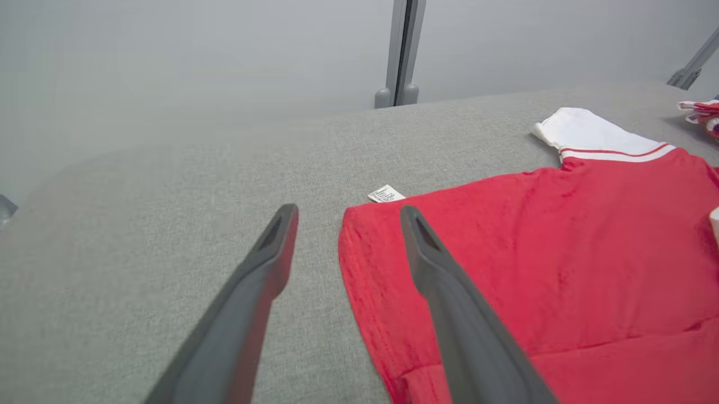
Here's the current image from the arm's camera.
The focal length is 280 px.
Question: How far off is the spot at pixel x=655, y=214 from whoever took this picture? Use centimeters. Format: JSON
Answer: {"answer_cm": 25.7}

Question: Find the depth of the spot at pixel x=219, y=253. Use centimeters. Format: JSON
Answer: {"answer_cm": 23.7}

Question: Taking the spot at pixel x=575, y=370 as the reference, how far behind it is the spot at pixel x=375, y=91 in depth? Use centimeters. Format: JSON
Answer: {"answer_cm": 51.2}

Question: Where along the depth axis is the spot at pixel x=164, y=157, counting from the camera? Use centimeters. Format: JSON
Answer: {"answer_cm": 34.3}

